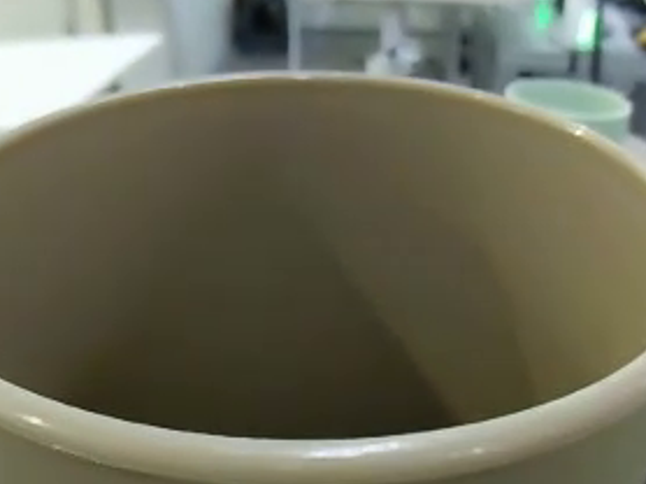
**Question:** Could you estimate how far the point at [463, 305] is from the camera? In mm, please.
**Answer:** The point at [463, 305] sits about 119 mm away.

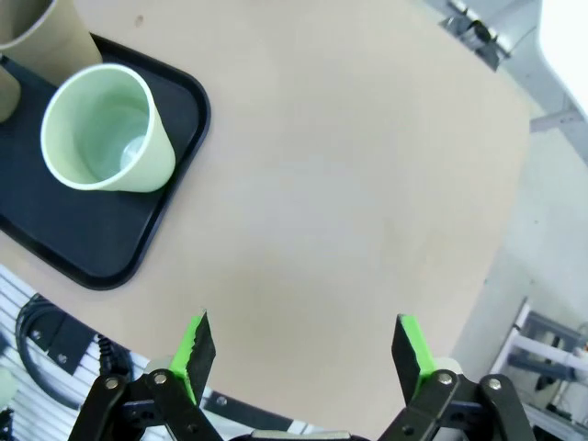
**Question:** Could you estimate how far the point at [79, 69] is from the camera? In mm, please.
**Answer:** The point at [79, 69] sits about 274 mm away.

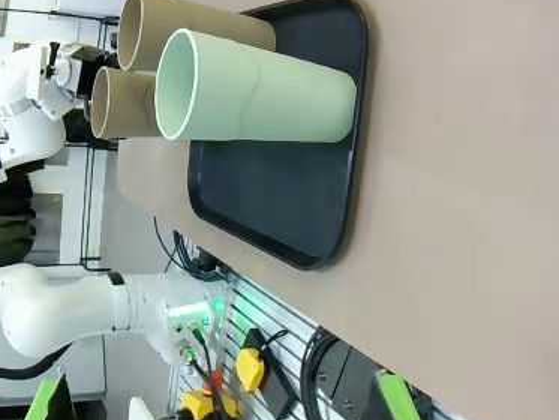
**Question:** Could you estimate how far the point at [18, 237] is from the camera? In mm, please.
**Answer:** The point at [18, 237] sits about 3770 mm away.

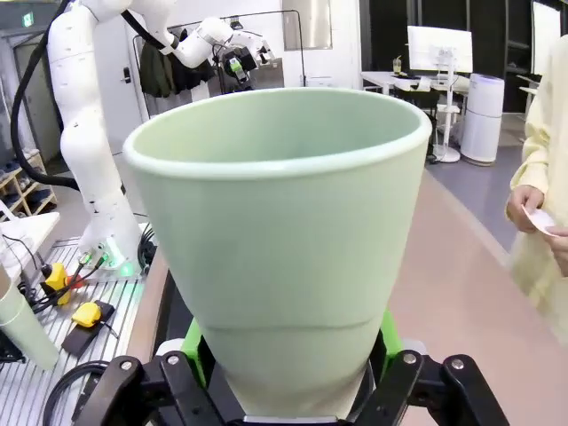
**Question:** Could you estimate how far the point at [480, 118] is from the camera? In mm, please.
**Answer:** The point at [480, 118] sits about 2485 mm away.

